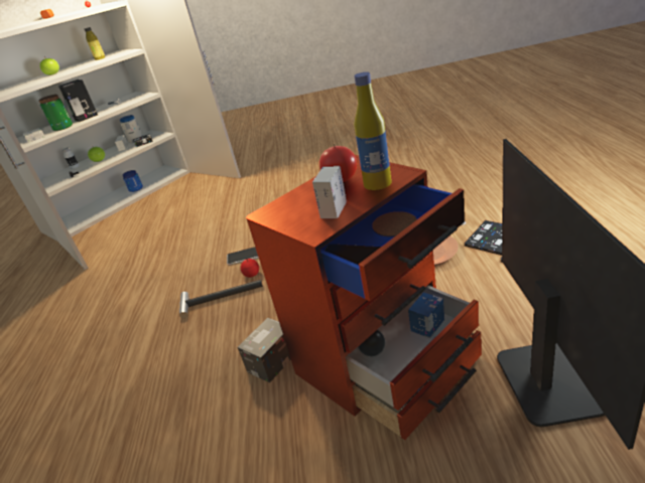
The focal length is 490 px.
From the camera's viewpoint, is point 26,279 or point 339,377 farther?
point 26,279

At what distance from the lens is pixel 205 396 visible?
4.163ft

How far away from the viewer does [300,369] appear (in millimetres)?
1233

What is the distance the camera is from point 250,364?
1.275 meters

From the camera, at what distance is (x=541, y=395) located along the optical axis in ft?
3.522

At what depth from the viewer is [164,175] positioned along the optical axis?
2.615 m

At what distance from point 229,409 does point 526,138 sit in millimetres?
1754

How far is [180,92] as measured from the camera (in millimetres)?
2316

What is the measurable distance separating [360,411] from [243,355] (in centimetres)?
33.7

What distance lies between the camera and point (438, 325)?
3.827ft

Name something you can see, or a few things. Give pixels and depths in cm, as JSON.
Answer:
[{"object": "box", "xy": [330, 192], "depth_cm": 92.0}, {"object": "ball", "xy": [373, 344], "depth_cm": 109.3}, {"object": "hammer", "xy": [214, 296], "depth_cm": 160.0}, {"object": "bottle", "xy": [371, 137], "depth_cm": 95.6}]

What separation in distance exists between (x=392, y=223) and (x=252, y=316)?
64.1cm

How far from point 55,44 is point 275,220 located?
6.093 feet

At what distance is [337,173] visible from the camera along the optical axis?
0.941 m

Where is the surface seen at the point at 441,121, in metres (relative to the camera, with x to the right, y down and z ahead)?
(0.628, -0.633, 2.566)

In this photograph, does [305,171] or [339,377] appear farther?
[305,171]

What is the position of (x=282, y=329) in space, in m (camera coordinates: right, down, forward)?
(-0.097, 0.214, 1.186)
